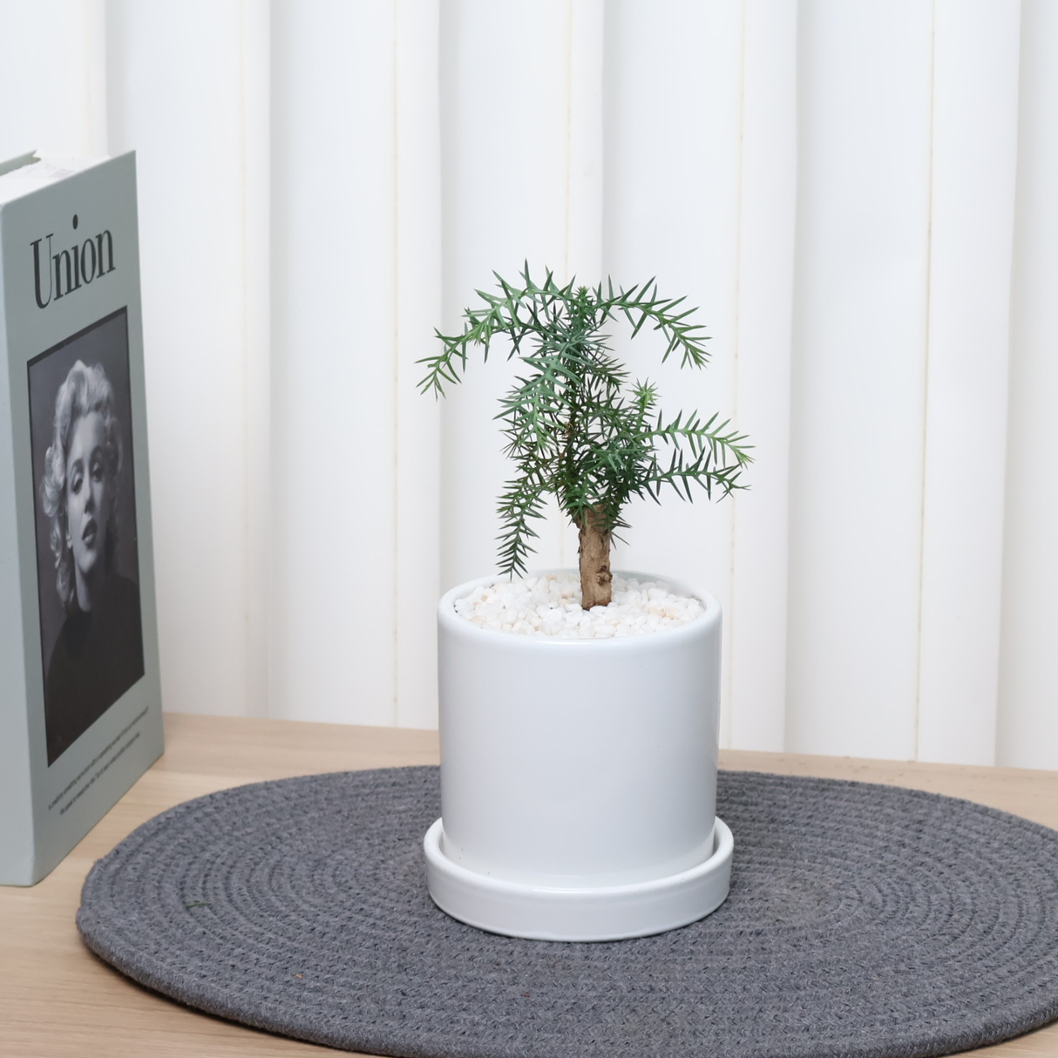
From where the picture was taken, the green needle foliage is about 74.4 cm away.
The potted plant and the point at (751, 222) differ in depth, and the closer of them is the potted plant.
The pot rim sits 72.5 cm from the camera.
From the viewpoint of this photo, the point at (505, 824) is 74.8 cm away.
The estimated depth of the white ceramic pot from the camera is 73.6 cm.
The image puts the point at (27, 418) at a depth of 79.3 cm.
Looking through the camera, the point at (606, 651) is about 72.7 cm away.
